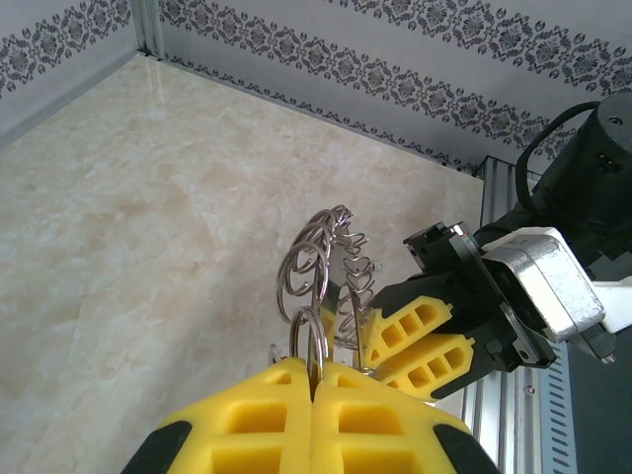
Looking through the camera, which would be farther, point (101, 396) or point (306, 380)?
point (101, 396)

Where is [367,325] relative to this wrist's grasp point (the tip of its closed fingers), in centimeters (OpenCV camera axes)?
(3.3, 1.5, 12.9)

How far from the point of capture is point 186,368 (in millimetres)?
417

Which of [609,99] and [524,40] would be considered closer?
[609,99]

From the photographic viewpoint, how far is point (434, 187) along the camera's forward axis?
0.665 meters

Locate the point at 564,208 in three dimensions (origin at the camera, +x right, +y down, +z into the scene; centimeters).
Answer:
(15.2, -1.9, 22.9)

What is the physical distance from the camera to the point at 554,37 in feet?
1.878

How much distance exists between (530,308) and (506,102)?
60.7cm

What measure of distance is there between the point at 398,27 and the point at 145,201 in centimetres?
49.0

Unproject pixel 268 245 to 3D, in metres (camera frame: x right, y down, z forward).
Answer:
(-0.057, 0.007, 0.533)

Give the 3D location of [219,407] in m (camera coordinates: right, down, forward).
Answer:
(-0.016, 0.030, 0.069)

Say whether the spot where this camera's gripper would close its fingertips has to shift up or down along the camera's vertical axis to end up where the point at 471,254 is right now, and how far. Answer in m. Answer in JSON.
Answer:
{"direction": "up", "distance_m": 0.026}

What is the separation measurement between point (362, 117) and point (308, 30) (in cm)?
19.0

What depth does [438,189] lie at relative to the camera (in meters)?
0.666

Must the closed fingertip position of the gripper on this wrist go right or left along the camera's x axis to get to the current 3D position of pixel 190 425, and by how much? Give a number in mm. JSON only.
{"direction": "left", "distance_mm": 20}

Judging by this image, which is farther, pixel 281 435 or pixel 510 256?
pixel 510 256

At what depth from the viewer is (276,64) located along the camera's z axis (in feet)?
2.502

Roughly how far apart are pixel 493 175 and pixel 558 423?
0.429 metres

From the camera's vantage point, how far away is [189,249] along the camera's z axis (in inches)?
20.03

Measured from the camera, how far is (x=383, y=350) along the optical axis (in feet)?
0.714

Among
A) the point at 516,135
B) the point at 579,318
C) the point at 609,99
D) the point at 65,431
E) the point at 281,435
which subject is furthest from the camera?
the point at 516,135

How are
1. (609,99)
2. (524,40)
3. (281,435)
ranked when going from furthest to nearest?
(524,40) > (609,99) > (281,435)

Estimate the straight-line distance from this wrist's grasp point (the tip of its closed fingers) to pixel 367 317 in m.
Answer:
0.137

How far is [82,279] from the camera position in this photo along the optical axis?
45.7cm

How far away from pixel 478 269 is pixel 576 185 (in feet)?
0.237

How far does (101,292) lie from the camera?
1.482 feet

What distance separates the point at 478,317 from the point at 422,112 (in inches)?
23.23
